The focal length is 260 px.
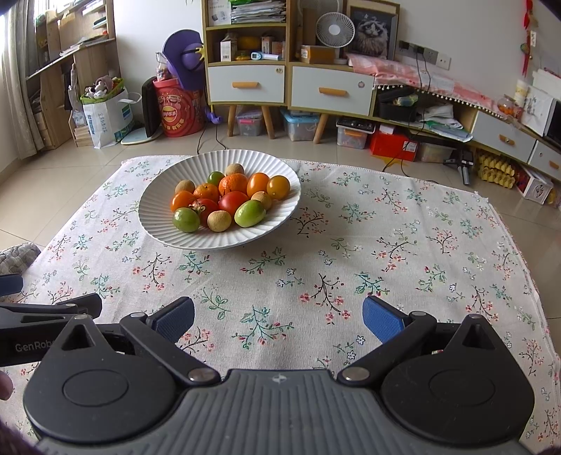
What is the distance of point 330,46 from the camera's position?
88.3 centimetres

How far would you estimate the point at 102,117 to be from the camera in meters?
1.09

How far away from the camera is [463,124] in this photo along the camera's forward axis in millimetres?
907

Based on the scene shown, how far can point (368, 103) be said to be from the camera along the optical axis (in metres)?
0.94

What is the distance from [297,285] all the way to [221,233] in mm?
97

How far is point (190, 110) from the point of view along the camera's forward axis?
3.807ft

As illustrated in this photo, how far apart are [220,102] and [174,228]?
985 mm

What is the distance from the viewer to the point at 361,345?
20.9cm

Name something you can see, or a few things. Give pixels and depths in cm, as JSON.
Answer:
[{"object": "tablecloth", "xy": [386, 252], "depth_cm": 28.4}, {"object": "white ribbed plate", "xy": [154, 210], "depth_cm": 28.9}, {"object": "green fruit", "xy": [250, 214], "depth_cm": 26.4}]

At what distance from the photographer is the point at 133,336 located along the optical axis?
67 millimetres

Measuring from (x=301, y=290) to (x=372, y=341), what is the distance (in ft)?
0.28

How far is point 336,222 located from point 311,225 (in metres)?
0.03

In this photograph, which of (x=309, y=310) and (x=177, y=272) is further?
(x=177, y=272)

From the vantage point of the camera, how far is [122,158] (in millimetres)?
1109

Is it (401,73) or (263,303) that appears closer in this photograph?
(263,303)

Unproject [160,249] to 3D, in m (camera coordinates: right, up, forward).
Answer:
(-0.139, -0.013, 0.288)

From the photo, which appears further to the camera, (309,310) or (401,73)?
(401,73)

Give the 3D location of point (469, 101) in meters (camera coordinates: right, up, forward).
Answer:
(0.839, 0.601, 0.795)
